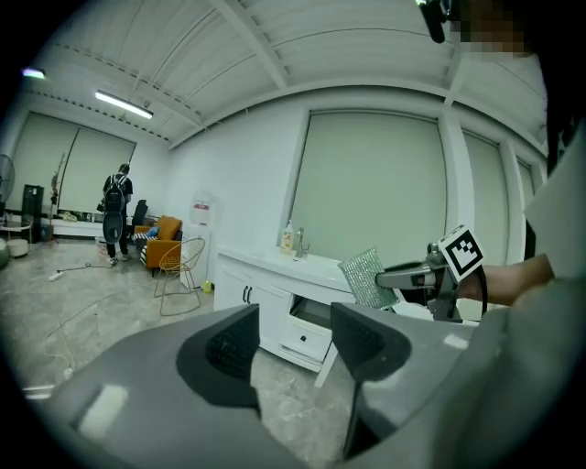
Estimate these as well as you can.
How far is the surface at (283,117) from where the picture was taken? 53.8 inches
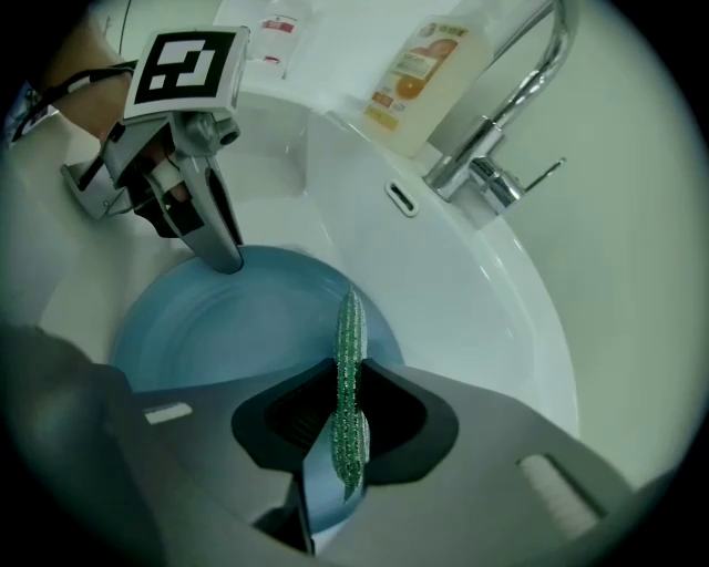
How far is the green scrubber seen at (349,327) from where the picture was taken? 4.4 inches
